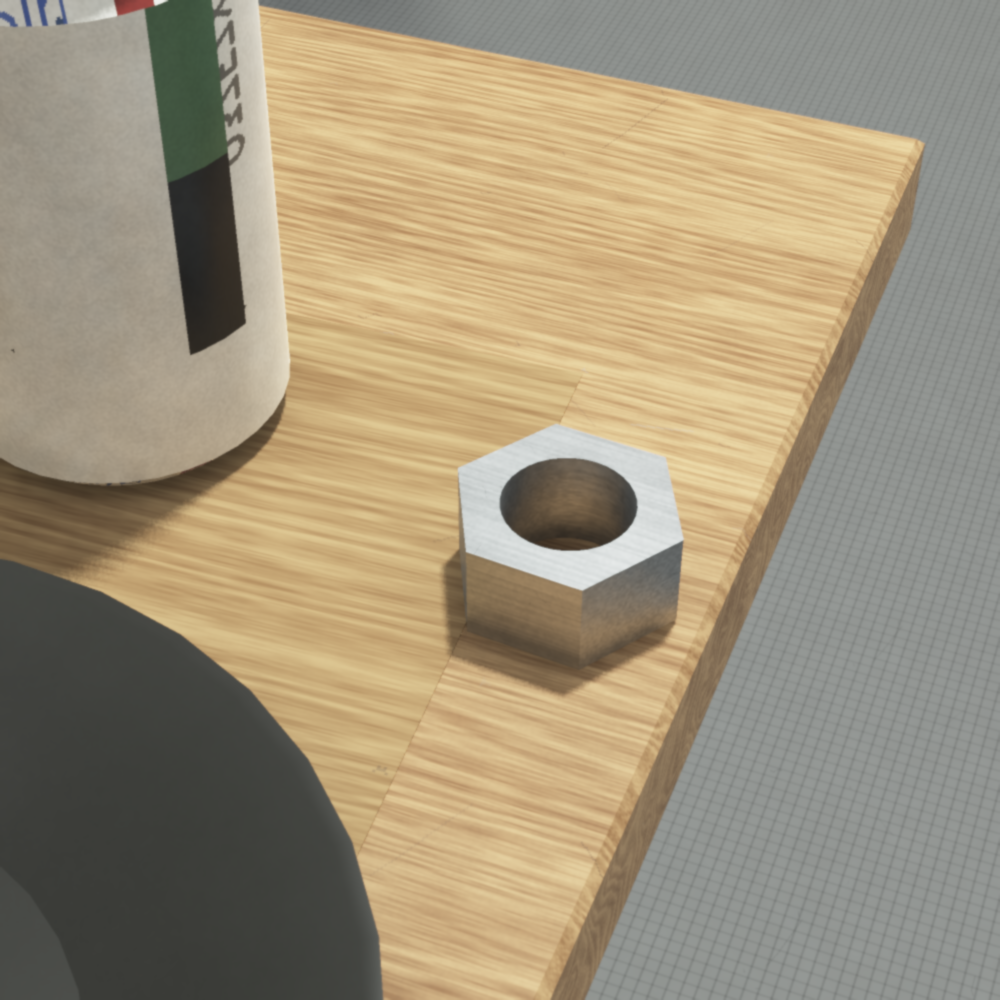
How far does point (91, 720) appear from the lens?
325 millimetres

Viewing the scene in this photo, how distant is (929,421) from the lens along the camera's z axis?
187.1 cm

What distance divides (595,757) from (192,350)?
107mm

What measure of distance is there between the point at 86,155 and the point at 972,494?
1547 millimetres

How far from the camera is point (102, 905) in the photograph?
0.306 m

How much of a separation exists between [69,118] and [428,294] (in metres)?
0.124

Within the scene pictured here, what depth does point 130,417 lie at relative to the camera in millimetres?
370

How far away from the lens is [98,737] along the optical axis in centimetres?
32.3

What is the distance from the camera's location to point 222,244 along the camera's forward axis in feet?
1.174

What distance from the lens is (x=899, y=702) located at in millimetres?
1609

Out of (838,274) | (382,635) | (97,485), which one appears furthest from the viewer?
(838,274)

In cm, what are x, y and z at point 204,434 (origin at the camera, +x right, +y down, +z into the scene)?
(-5.7, -1.3, 38.0)

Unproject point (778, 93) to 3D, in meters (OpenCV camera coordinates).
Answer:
(0.326, -0.476, 2.310)

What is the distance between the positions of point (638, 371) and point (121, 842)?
15.9cm

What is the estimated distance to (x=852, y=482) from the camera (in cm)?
180.7

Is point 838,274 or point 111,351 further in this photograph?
point 838,274

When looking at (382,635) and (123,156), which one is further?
(382,635)

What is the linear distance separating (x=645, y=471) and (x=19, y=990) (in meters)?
0.142

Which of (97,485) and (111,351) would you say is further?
(97,485)

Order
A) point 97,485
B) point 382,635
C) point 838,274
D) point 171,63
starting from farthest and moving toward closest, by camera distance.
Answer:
1. point 838,274
2. point 97,485
3. point 382,635
4. point 171,63

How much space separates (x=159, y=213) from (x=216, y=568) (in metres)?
0.069

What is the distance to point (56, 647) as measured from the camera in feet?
1.094

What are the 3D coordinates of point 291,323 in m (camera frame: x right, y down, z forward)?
(-0.045, -0.038, 0.428)
